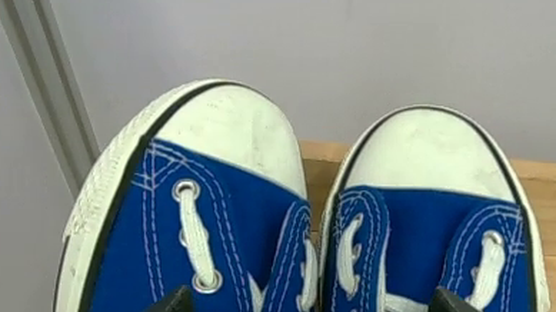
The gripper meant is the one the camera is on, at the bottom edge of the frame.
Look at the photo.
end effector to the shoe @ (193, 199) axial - 5.1cm
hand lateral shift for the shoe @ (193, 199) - Left 4.0cm
